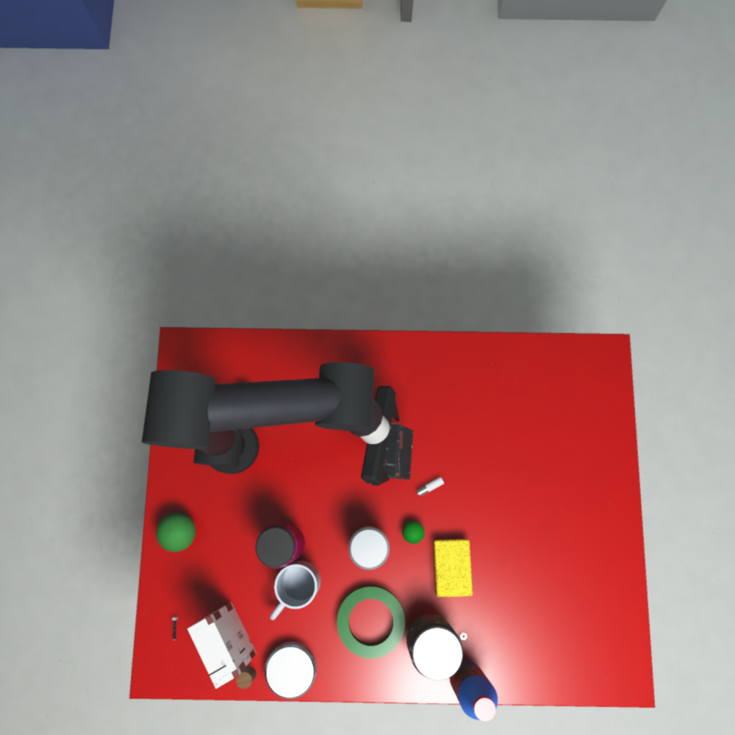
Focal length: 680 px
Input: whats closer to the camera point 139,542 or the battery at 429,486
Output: The battery at 429,486
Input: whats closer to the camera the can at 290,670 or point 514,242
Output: The can at 290,670
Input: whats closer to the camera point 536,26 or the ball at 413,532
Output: The ball at 413,532
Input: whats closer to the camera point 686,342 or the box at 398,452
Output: The box at 398,452
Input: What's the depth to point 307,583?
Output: 4 ft
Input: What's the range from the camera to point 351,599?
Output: 4 ft
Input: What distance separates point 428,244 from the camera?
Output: 7 ft
